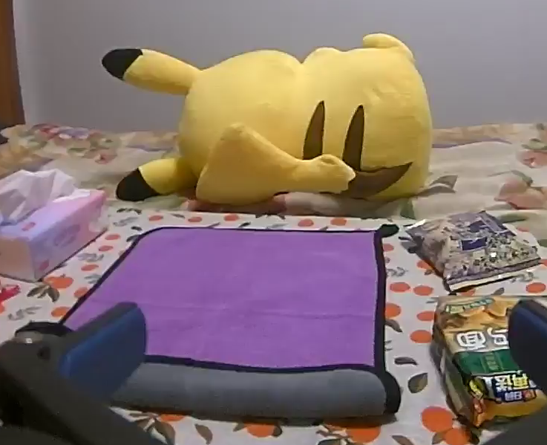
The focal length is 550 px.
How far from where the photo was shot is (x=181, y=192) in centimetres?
88.2

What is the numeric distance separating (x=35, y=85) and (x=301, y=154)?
5.486 ft

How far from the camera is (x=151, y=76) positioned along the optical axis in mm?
815

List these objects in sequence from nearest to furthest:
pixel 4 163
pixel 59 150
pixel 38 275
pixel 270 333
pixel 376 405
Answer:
pixel 376 405 → pixel 270 333 → pixel 38 275 → pixel 4 163 → pixel 59 150

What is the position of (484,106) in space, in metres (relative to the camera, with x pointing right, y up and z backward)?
(0.702, 0.383, -1.713)

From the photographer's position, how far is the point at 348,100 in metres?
0.746

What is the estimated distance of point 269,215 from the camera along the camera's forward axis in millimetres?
771

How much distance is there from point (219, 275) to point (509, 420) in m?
0.328

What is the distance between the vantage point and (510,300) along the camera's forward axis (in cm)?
41.4

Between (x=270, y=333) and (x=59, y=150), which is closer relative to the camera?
(x=270, y=333)

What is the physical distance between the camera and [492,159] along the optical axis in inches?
36.45

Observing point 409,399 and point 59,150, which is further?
point 59,150

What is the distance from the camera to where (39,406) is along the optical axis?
0.072 m

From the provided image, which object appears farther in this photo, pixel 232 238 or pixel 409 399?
pixel 232 238

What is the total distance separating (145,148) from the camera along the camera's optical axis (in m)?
1.118

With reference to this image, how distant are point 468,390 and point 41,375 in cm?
32.1

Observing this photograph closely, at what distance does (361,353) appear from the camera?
43.1 centimetres

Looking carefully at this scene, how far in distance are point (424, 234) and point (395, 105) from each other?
0.226 metres

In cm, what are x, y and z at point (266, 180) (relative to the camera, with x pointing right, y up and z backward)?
(-0.9, 5.6, -73.2)

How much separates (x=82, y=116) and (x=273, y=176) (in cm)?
155.1

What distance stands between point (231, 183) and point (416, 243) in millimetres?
266

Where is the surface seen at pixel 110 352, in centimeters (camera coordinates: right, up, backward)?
(-3.4, -2.7, -11.0)

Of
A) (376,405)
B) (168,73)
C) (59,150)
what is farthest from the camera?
(59,150)
